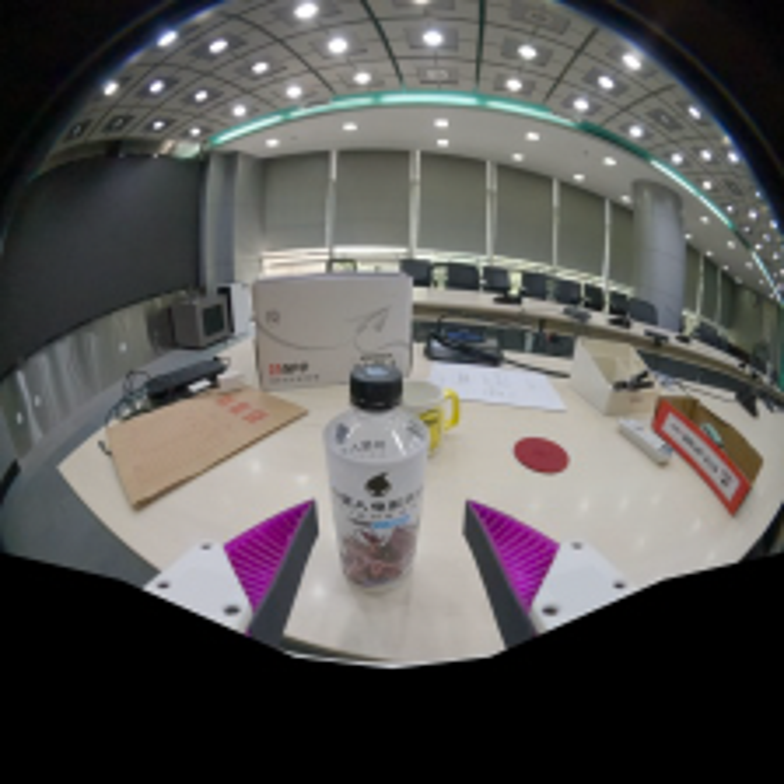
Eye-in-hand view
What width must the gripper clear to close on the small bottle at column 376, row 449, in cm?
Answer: 5.5 cm
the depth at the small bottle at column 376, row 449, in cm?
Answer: 16.9 cm
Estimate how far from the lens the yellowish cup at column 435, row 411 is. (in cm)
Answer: 38.6 cm
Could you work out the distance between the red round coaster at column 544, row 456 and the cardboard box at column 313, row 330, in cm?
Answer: 45.6 cm
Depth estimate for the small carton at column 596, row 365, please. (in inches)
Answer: 21.7 in
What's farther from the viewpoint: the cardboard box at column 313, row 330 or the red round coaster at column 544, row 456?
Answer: the cardboard box
